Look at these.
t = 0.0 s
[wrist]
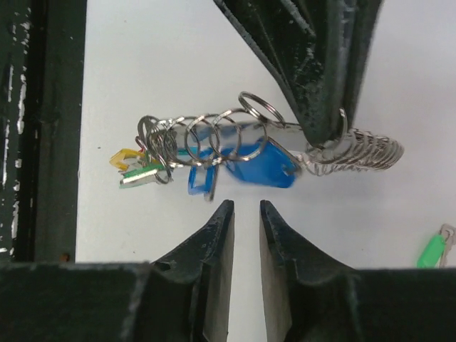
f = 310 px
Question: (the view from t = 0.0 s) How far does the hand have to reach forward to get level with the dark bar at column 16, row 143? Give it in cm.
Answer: 8.5 cm

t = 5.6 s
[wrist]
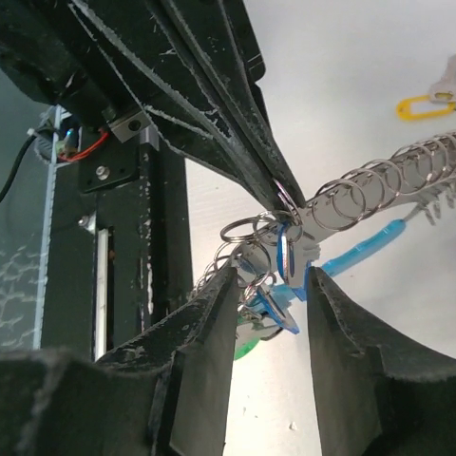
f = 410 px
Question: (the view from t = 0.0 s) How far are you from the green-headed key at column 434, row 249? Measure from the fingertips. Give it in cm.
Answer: 27.6 cm

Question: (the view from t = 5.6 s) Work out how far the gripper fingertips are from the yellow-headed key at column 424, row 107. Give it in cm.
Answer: 26.6 cm

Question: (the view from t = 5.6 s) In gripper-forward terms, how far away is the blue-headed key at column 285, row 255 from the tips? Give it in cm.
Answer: 0.8 cm

